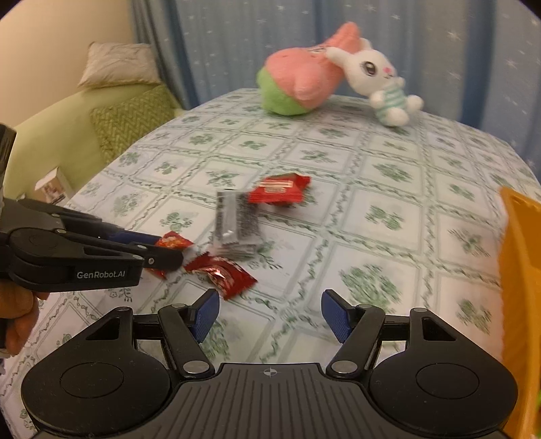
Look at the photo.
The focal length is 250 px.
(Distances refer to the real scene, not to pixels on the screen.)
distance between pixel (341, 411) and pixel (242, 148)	14 inches
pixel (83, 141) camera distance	35 inches
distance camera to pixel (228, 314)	7 inches
